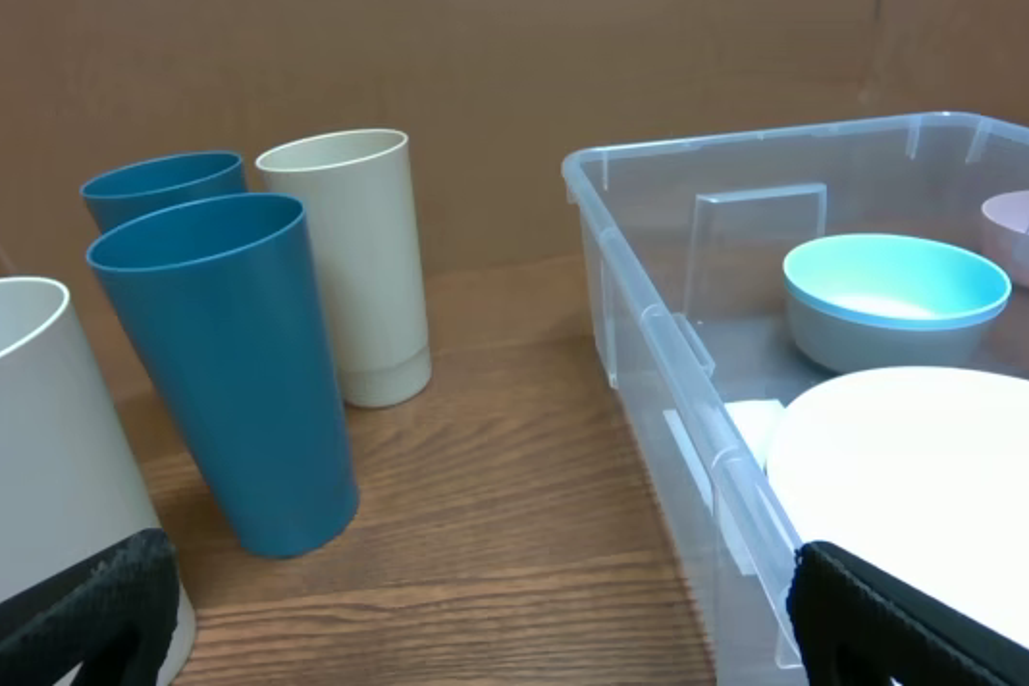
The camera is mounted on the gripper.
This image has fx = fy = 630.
Actual length of the blue cup at (203, 268), please. (Unit: cm) Digits only.
18.0

Exceeds 10 cm in width: the blue cup at (203, 268)? Write 1 for yes and 0 for no.
0

Measure the straight-line distance from the blue cup at (203, 268) to the blue bowl at (897, 297). (Unit: cm) Digits only.
42.3

Tell me how far into the scene the blue bowl at (897, 297) sits, measured from the camera. (Unit: cm) Digits only.
41.7

